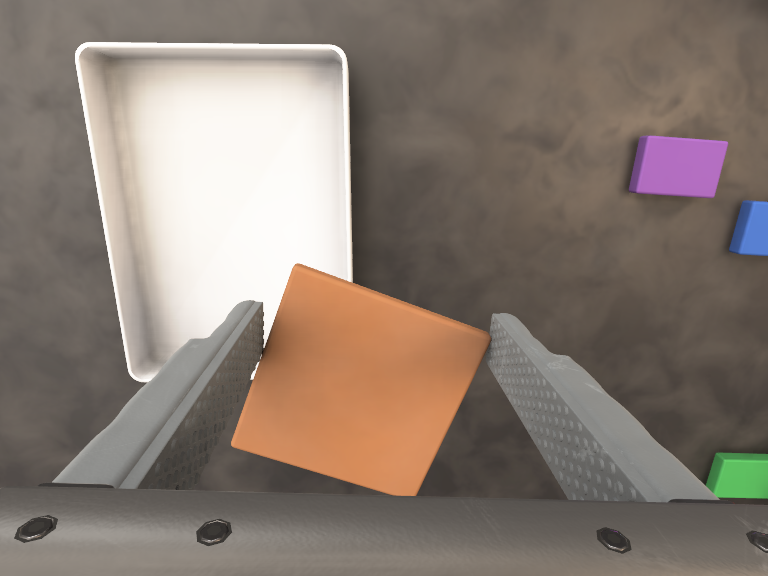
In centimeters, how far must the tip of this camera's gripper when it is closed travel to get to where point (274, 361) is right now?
4.7

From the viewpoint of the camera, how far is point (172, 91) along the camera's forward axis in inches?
12.09

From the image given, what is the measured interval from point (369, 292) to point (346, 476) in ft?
0.298

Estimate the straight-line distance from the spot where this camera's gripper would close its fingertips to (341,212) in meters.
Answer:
0.150

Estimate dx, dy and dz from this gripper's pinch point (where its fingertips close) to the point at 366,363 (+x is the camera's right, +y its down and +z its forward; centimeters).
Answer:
(-0.5, 1.3, -0.5)

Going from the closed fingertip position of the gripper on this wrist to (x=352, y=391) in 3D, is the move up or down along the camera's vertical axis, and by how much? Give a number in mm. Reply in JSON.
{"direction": "down", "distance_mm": 26}

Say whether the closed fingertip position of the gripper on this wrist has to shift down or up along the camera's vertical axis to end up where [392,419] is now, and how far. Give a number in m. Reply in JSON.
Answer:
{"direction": "down", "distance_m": 0.040}

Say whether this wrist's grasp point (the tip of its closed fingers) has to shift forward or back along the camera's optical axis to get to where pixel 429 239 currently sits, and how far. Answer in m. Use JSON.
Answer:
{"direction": "forward", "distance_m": 0.139}

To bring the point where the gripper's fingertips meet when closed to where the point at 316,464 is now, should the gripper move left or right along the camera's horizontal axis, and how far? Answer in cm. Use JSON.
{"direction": "left", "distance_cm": 2.9}

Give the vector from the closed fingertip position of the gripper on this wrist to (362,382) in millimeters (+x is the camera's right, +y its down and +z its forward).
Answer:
(-7, 22, -2)

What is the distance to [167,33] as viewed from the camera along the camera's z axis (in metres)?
0.300

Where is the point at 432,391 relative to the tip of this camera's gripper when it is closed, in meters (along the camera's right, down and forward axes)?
(0.025, 0.027, 0.000)

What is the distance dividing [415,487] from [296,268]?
0.394 ft

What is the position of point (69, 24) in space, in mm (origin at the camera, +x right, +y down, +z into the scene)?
(-202, -169, 296)

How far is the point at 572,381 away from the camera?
5.64 inches

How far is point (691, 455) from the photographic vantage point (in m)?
0.412

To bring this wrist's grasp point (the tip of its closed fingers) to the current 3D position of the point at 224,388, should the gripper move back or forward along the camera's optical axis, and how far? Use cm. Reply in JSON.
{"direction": "back", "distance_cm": 6.4}

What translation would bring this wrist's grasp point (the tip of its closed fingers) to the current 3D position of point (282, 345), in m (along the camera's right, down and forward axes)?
(-0.041, 0.005, -0.009)

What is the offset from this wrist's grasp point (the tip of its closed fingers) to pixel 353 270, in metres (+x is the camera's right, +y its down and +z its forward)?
(-0.020, -0.033, 0.143)

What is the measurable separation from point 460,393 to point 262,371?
89 millimetres
